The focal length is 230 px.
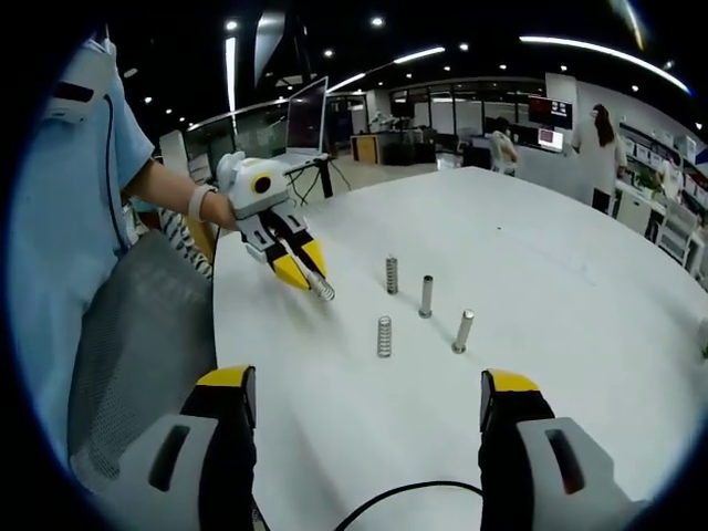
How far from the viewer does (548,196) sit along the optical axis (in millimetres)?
654

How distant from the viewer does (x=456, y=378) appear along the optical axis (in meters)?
0.211

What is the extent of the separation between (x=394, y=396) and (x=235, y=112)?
20.748 ft

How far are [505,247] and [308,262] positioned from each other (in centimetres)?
36.8

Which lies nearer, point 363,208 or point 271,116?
point 363,208

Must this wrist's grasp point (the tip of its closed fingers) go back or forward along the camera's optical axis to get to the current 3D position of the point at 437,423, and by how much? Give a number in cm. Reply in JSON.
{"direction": "forward", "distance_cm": 5.0}

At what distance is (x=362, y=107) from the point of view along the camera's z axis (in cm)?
486.1

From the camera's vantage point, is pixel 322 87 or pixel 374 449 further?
pixel 322 87

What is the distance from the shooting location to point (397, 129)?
444.6 cm

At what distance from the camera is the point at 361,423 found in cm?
18.6

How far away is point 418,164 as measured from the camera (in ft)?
14.663

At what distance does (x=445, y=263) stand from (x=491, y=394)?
310mm

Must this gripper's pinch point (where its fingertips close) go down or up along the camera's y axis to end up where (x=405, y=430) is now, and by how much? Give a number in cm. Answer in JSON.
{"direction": "down", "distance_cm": 8.4}

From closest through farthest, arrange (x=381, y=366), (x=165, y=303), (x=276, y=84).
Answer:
(x=381, y=366) → (x=165, y=303) → (x=276, y=84)

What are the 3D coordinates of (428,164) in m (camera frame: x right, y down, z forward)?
(1.378, -2.236, 4.456)

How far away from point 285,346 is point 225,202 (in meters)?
0.215

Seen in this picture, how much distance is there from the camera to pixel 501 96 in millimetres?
3335

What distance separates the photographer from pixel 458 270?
0.357 metres

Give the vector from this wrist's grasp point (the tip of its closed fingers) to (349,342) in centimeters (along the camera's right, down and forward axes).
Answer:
(-2.1, 2.4, 14.4)

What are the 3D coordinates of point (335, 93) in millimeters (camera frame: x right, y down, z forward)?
(-684, -4388, 4583)

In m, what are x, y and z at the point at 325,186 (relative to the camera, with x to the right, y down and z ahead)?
(-0.144, -0.321, 0.850)

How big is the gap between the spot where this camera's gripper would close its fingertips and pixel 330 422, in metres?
0.110

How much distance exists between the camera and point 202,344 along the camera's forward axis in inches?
11.61

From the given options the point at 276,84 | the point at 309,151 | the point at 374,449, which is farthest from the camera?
the point at 276,84

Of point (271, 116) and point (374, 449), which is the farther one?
point (271, 116)

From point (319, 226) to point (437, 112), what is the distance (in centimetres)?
555.0

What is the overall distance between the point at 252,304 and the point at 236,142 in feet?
19.188
